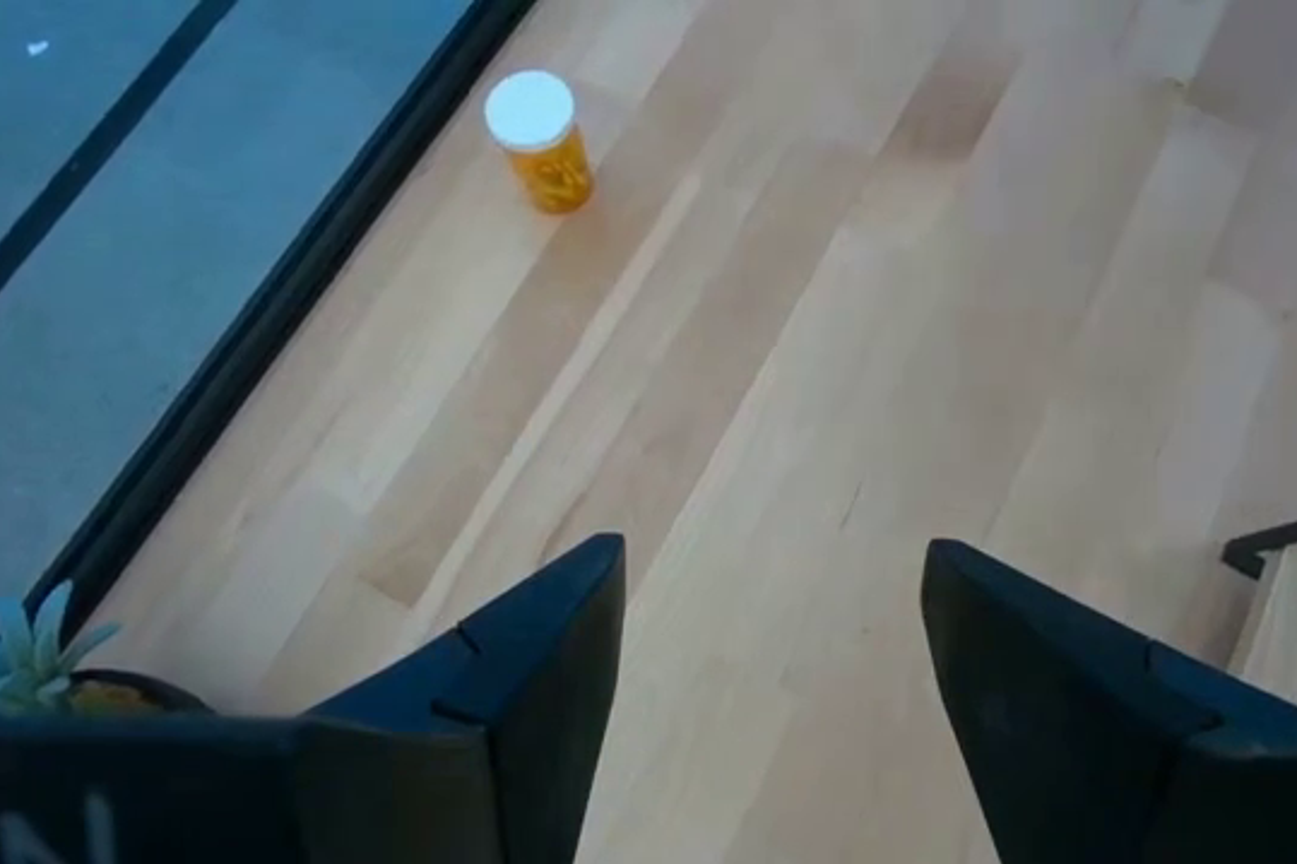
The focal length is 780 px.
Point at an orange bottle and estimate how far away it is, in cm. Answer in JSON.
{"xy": [532, 107], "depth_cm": 39.2}
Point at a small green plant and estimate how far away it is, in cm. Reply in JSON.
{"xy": [3, 677], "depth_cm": 30.7}
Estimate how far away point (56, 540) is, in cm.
134.1
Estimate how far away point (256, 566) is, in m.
0.40
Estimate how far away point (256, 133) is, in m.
1.58
